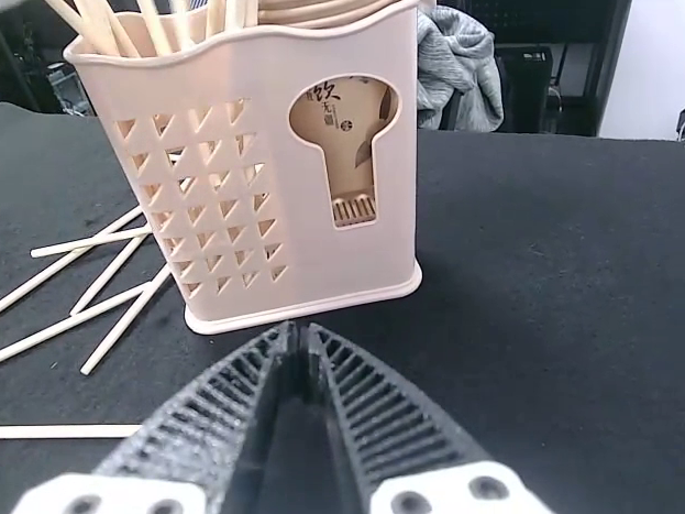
Please tell me the depth of point 122,59 as seen from the camera. Measure in meters. -> Roughly 0.188 m.
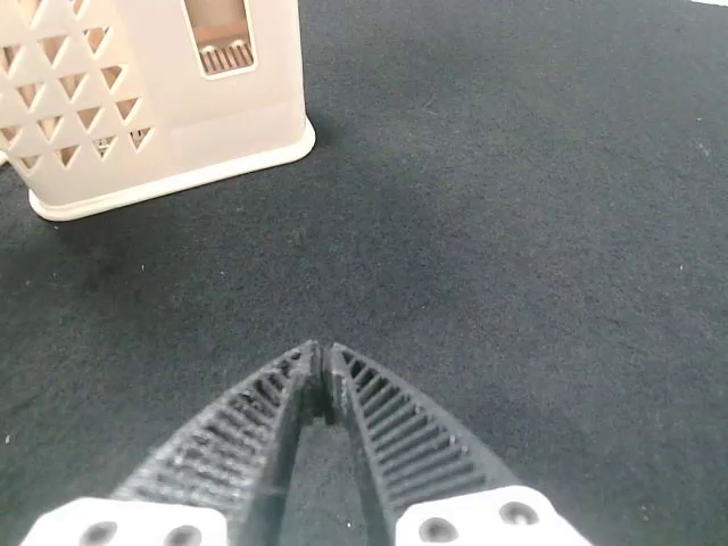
Please tell me the depth of point 389,21 as seen from the camera. Measure in meters. -> Roughly 0.380 m.
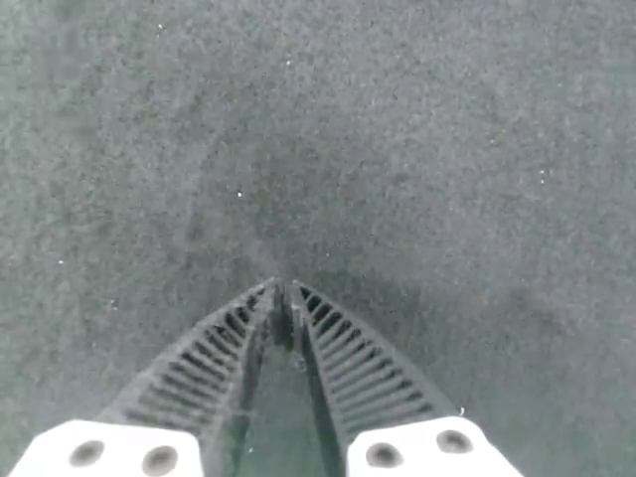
Please tell me the depth of point 437,207 as seen from the camera. Measure in meters. -> Roughly 0.152 m.
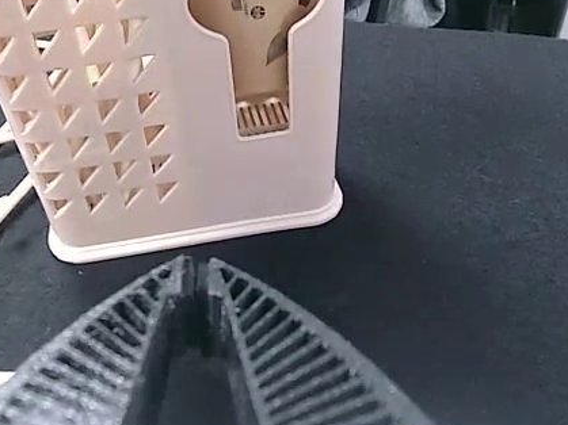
Please tell me the depth of point 251,119 as seen from the camera. Measure in meters. -> Roughly 0.258 m.
